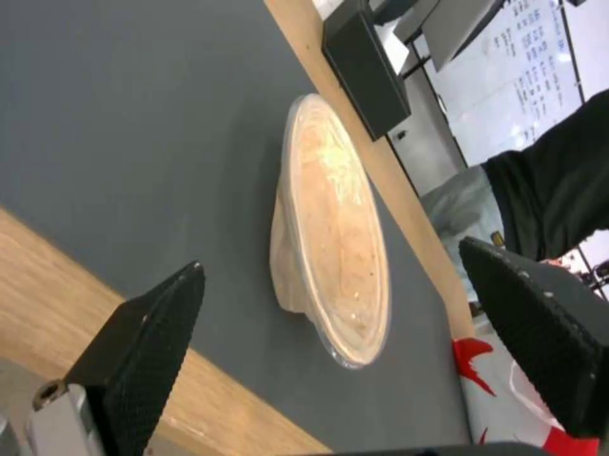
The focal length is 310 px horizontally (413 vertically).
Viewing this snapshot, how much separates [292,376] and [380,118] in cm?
52.1

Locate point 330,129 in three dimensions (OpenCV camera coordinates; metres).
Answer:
(0.029, -0.080, 0.324)

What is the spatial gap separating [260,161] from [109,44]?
0.463 ft

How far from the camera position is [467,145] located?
8.964ft

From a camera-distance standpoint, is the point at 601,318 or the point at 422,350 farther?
the point at 422,350

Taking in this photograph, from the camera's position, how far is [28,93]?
15.7 cm

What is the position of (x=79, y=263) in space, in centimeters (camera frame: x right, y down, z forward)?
(-11.0, 1.2, 15.1)

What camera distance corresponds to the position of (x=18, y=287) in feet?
0.426

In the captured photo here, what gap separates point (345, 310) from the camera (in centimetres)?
26.8

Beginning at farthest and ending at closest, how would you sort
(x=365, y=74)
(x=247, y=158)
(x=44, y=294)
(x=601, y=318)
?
(x=365, y=74)
(x=247, y=158)
(x=44, y=294)
(x=601, y=318)

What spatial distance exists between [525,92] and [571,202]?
186.9cm

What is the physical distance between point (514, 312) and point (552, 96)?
10.161ft

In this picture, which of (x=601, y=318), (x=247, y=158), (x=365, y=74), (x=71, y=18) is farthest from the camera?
(x=365, y=74)

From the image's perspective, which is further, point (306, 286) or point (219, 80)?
point (219, 80)

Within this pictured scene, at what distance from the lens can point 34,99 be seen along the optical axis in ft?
0.519

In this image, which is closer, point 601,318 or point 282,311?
point 601,318

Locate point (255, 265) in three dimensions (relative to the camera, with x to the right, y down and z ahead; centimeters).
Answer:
(-3.9, 2.1, 25.5)

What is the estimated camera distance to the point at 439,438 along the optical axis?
45.9 centimetres

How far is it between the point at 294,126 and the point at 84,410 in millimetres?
210

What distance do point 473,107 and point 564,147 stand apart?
5.811ft

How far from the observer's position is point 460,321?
0.856 m

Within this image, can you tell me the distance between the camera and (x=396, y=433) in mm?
355

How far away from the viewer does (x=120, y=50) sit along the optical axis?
211mm
